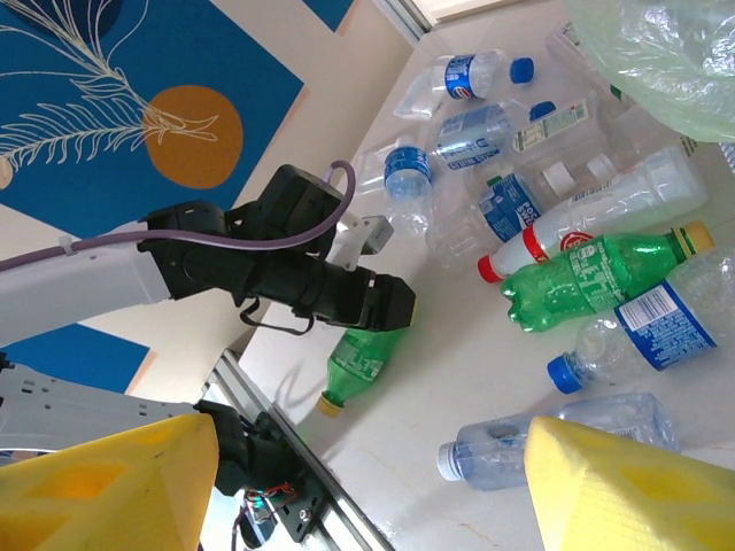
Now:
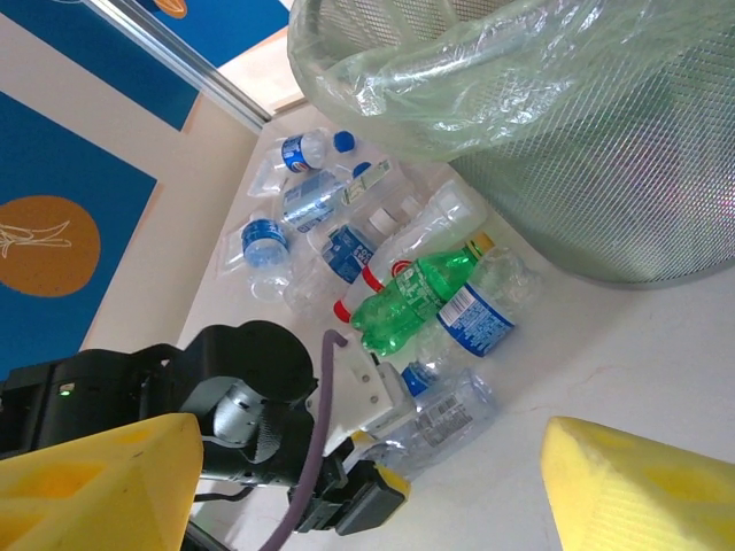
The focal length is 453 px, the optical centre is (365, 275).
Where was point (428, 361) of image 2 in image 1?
[593, 360]
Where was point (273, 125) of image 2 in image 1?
[432, 37]
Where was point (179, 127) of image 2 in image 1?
[334, 28]
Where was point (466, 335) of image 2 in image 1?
[653, 347]
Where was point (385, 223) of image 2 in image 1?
[561, 181]
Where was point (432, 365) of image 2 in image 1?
[595, 365]
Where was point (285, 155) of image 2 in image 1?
[448, 77]
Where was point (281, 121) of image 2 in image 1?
[443, 33]
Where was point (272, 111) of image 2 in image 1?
[434, 21]
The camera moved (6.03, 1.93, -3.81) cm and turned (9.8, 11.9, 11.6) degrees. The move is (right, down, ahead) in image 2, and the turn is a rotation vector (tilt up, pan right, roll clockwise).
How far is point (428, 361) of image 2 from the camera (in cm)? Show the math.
Same point in image 1: (593, 360)
Lens distortion: small
Corrected for the turn = (593, 360) rotated by (-9.8, -11.9, -11.6) degrees = (510, 395)
Parallax in x = 510 - 428 = 82 px
Pixels from centre = 510 - 365 = 145 px
Depth = (focal length * move right - pixels from centre * move ahead) / parallax = (453 * 6.03 - 145 * (-3.81)) / 82 = (2731.59 - (-552.45)) / 82 = 3284.04 / 82 = 40.0 cm
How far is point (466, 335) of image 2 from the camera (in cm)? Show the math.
Same point in image 1: (653, 347)
Lens distortion: small
Corrected for the turn = (653, 347) rotated by (-9.8, -11.9, -11.6) degrees = (556, 370)
Parallax in x = 556 - 466 = 90 px
Pixels from centre = 556 - 365 = 191 px
Depth = (focal length * move right - pixels from centre * move ahead) / parallax = (453 * 6.03 - 191 * (-3.81)) / 90 = (2731.59 - (-727.71)) / 90 = 3459.3 / 90 = 38.4 cm
